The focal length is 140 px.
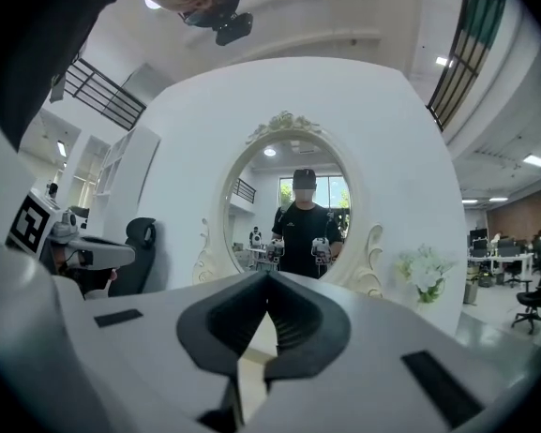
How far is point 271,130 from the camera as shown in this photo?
19.86 inches

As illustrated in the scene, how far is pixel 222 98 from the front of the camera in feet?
2.415

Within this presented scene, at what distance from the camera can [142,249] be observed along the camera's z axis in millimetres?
583

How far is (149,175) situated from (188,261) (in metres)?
0.915

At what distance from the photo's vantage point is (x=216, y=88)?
0.835 meters

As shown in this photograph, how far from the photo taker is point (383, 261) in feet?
1.041

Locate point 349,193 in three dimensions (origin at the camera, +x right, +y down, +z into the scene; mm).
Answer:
(242, -68, 399)

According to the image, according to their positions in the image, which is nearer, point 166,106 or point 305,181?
point 305,181

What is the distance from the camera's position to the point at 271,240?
0.495 m

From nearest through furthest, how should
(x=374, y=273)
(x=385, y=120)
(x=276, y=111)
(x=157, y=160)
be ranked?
(x=374, y=273) < (x=385, y=120) < (x=276, y=111) < (x=157, y=160)

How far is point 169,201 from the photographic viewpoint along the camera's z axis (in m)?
0.729

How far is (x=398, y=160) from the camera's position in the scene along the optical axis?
34.6 cm

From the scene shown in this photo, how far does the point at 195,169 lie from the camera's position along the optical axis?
2.188 feet

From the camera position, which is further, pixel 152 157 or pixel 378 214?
pixel 152 157

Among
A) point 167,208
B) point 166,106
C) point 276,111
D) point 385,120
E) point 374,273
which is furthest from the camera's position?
point 166,106

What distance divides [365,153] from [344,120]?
0.528ft

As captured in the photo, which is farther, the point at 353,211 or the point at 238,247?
the point at 238,247

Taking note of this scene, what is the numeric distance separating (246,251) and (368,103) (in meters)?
0.777

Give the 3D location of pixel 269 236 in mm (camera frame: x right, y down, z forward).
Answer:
(-3, 71, 500)

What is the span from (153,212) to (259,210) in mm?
798

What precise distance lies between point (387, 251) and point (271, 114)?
0.674 meters

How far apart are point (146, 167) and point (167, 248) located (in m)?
0.845

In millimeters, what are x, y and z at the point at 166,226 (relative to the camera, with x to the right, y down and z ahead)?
(-593, 66, 707)
